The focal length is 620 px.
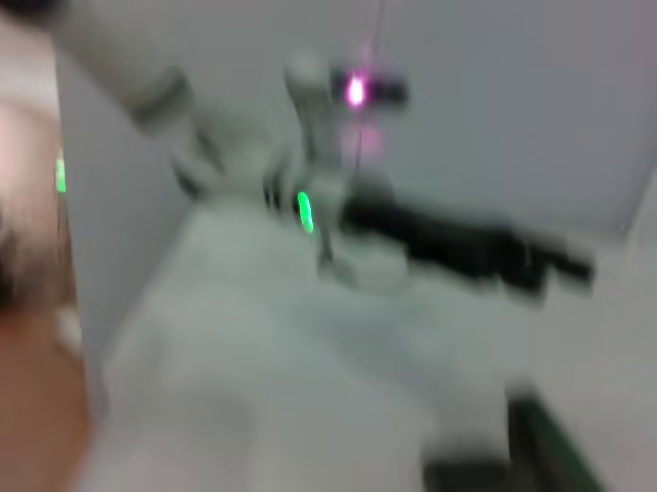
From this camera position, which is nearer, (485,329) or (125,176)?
(485,329)

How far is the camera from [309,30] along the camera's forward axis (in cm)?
72.6

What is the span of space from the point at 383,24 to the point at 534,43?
180 mm

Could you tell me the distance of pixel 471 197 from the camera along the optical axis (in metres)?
0.851

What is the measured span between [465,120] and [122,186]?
0.467 meters

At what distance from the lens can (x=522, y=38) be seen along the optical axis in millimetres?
738

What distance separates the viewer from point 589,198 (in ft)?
2.745

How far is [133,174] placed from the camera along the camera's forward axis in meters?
0.843

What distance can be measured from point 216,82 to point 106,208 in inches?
10.12

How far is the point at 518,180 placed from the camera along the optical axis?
2.721 feet

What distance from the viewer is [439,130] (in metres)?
0.799

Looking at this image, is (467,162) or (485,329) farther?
(467,162)

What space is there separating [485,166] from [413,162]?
9.6 centimetres

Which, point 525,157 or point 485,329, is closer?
point 485,329

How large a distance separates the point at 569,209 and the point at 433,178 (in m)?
0.194

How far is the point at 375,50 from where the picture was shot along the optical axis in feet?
2.437

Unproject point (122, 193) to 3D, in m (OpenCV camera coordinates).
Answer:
(-0.293, -0.075, 0.862)

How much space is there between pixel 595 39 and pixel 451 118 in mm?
186

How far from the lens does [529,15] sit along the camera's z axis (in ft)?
2.375

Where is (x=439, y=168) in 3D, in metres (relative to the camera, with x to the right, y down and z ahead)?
(0.138, -0.105, 0.823)

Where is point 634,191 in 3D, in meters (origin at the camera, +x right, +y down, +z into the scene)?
(0.394, -0.075, 0.826)
